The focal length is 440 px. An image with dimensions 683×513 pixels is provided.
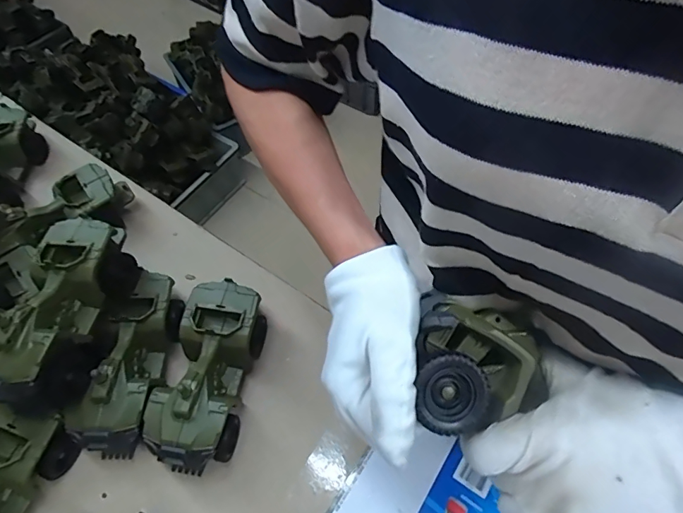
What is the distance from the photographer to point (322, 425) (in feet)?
1.585

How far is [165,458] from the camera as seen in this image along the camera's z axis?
1.361 feet

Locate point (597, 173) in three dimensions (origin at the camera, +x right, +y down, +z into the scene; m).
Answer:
(0.095, -0.031, 0.165)

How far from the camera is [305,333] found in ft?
1.734

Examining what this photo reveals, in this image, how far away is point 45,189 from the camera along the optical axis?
67.4 cm

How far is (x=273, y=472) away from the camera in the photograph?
18.04 inches

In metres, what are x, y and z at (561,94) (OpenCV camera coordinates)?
(0.079, -0.058, 0.159)

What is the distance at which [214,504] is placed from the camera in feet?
1.439

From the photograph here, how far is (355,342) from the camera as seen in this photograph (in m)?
0.248

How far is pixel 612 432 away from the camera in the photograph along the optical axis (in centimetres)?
22.1

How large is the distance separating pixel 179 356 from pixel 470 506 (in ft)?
1.147

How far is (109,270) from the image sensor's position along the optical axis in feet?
1.547

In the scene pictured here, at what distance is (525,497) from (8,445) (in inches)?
18.40

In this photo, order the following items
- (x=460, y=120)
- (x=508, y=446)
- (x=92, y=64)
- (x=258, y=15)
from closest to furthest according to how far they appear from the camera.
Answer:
(x=460, y=120)
(x=508, y=446)
(x=258, y=15)
(x=92, y=64)

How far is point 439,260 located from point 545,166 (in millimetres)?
110

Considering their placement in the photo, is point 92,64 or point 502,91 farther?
point 92,64

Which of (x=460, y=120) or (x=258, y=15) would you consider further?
(x=258, y=15)

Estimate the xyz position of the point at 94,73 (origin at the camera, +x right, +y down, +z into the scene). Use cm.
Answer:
(-77.4, -57.5, 139.5)

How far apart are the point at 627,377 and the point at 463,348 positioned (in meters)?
0.091

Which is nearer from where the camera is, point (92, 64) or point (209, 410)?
point (209, 410)

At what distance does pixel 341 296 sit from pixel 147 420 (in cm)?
26.7

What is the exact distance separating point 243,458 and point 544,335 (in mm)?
333

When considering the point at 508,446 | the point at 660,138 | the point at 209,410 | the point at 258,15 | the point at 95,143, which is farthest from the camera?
the point at 95,143
